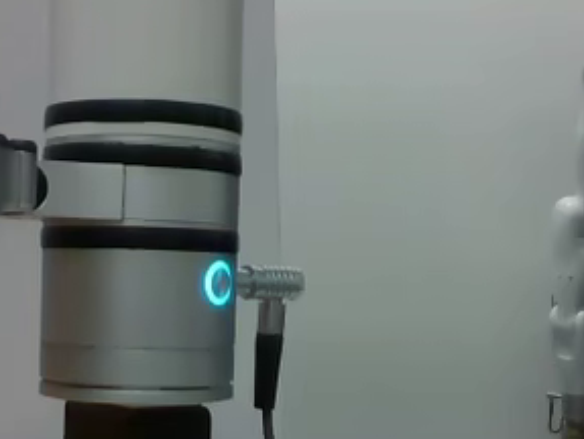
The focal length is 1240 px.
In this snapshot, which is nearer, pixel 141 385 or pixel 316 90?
pixel 141 385

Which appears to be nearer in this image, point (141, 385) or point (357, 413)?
point (141, 385)

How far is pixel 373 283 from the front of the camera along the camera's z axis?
234.5cm

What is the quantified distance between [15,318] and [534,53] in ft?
5.464

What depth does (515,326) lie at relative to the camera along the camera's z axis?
2.340 metres

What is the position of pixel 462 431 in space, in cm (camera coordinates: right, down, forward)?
(32.4, 40.5, 236.6)

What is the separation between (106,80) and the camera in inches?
13.19

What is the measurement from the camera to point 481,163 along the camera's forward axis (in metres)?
2.329

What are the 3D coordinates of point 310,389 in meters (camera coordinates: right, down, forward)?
(0.036, 0.326, 2.364)

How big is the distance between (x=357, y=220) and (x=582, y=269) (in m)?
0.426

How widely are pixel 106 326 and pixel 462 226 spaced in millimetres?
2039

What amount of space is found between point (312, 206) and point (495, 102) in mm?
380

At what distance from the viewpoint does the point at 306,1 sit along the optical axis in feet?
7.653

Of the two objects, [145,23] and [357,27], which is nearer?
[145,23]

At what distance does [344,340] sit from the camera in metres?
2.354

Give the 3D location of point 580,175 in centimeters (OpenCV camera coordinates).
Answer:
(46.4, -6.8, 206.7)

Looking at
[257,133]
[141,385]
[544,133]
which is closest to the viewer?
[141,385]

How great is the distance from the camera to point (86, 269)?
1.087 feet

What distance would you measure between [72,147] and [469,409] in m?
2.098

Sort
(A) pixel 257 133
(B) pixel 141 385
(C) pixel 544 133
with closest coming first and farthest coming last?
(B) pixel 141 385 → (A) pixel 257 133 → (C) pixel 544 133

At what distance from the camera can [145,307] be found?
0.329m

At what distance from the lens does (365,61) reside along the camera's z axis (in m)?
2.332

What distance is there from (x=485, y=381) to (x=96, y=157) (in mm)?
2088
